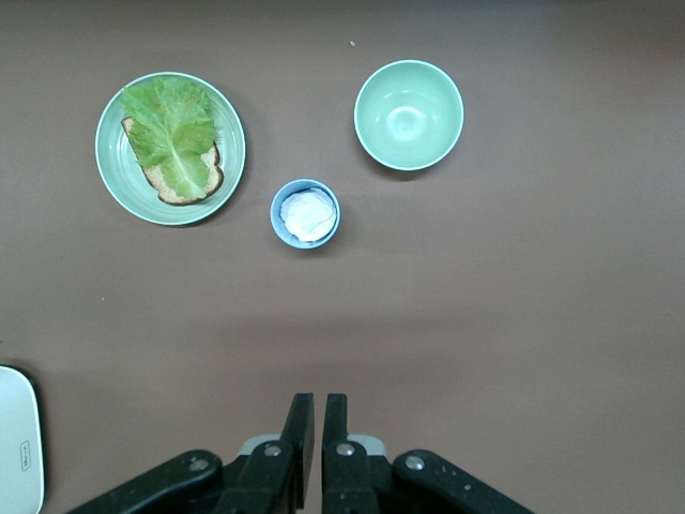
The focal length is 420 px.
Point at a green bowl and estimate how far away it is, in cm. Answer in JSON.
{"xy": [410, 106], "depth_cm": 55.0}
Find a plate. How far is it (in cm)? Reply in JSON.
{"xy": [122, 176], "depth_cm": 55.6}
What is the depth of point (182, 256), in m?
0.58
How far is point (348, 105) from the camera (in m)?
0.56
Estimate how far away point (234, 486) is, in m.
0.10
